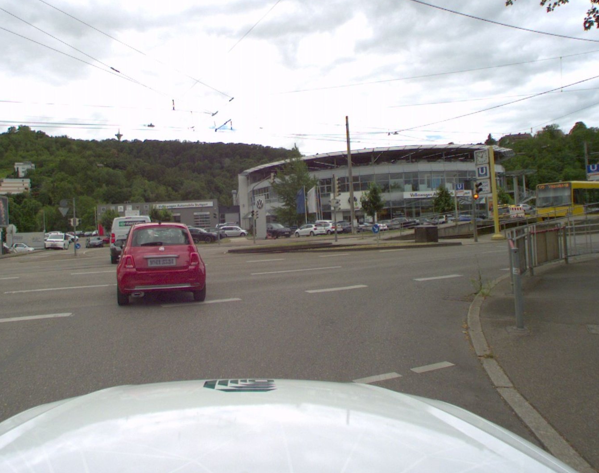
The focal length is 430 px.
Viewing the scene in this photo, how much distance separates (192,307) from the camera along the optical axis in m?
7.23

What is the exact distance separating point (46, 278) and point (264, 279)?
251 inches

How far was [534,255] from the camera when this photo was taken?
35.0ft

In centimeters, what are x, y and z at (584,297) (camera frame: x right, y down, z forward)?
(438, 92, 767)

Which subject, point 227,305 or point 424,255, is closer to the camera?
point 227,305

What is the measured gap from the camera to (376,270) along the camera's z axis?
12.6 m

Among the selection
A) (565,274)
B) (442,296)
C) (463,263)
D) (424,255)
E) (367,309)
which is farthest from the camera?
(424,255)

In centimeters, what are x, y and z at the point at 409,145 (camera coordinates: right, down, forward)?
(1683, -1437, 7168)

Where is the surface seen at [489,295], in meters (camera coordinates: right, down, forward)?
(3.23, 1.00, 8.27)

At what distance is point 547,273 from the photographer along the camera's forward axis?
10.6 meters

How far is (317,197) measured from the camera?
69039 mm

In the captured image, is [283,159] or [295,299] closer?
[295,299]

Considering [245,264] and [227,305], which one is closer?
[227,305]

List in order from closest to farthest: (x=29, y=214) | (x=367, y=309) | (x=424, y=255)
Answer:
1. (x=367, y=309)
2. (x=424, y=255)
3. (x=29, y=214)

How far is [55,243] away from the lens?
43.5 metres

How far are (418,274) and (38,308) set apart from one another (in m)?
8.79

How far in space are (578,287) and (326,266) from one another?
6344 mm

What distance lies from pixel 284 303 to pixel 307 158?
70.1 m

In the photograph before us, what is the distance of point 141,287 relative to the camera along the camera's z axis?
274 inches

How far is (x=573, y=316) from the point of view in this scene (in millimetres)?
6385

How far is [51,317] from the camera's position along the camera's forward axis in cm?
650

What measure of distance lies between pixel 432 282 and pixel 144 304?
637 centimetres

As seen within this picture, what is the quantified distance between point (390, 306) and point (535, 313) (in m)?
2.06
